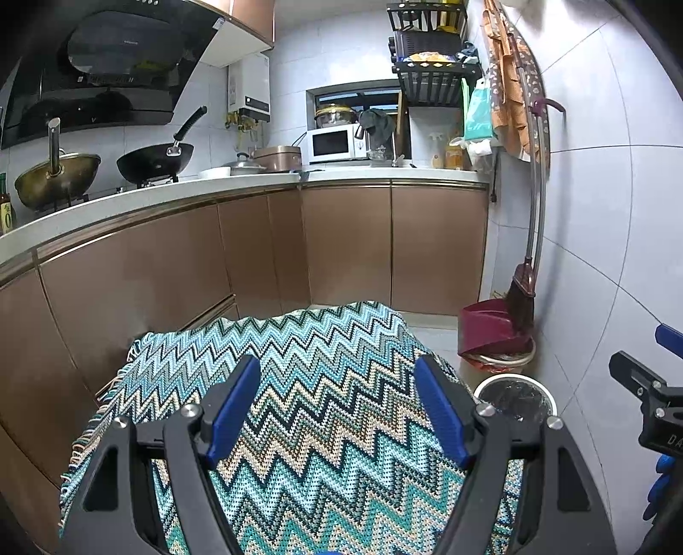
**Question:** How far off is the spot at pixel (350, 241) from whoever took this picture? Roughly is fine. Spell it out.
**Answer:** Fifty-one inches

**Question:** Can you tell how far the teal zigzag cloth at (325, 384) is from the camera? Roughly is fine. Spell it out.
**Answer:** Fifteen inches

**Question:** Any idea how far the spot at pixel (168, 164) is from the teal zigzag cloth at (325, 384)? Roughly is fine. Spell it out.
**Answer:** Thirty-four inches

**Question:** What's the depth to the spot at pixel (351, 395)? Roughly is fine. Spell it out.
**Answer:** Fourteen inches

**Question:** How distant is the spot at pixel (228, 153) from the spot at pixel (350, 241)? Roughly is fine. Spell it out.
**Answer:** Forty inches

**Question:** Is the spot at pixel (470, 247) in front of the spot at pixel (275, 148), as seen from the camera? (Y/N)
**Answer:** Y

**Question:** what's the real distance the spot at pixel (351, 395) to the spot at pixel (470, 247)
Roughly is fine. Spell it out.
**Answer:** Forty-one inches

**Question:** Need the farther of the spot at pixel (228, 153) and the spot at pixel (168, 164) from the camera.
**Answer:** The spot at pixel (228, 153)

